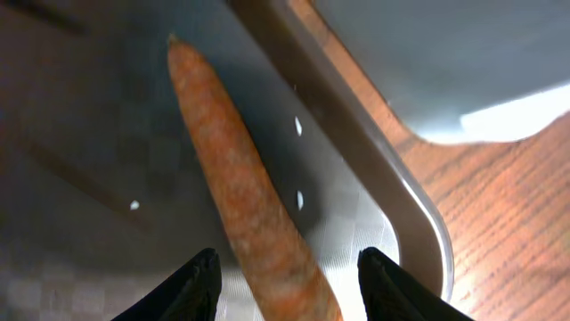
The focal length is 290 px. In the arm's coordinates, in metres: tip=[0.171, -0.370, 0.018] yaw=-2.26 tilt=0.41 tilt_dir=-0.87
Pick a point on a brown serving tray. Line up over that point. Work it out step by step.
Brown serving tray: pixel (374, 186)
Going straight down, the gripper lands at: (283, 263)
Gap right in the image ~ 0.038 m
Gap up in the image ~ 0.023 m
Image right, in the arm's axes = (cos(yaw), sin(yaw)) = (cos(-2.26), sin(-2.26)) = (-0.636, -0.772)
Image up, in the arm's axes = (-sin(yaw), cos(yaw)) = (0.772, -0.636)
Move = gap right * image right + gap up * image up = 0.038 * (-0.636, -0.772) + 0.023 * (0.772, -0.636) = (-0.006, -0.044) m
New position = tip + move = (0.171, -0.370) + (-0.006, -0.044) = (0.165, -0.414) m
Distance to move = sqrt((-0.006)**2 + (-0.044)**2) = 0.044 m
Already lined up (within 0.02 m)? 0.044 >= 0.02, so no
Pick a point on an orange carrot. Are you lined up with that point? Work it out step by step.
Orange carrot: pixel (240, 186)
Going straight down, the gripper lands at: (283, 263)
Gap right in the image ~ -0.014 m
Gap up in the image ~ 0.025 m
Image right, in the arm's axes = (cos(yaw), sin(yaw)) = (cos(-2.26), sin(-2.26)) = (-0.636, -0.772)
Image up, in the arm's axes = (-sin(yaw), cos(yaw)) = (0.772, -0.636)
Move = gap right * image right + gap up * image up = -0.014 * (-0.636, -0.772) + 0.025 * (0.772, -0.636) = (0.028, -0.005) m
New position = tip + move = (0.171, -0.370) + (0.028, -0.005) = (0.199, -0.375) m
Distance to move = sqrt(0.028**2 + (-0.005)**2) = 0.028 m
Lined up (within 0.02 m)? 0.028 >= 0.02, so no
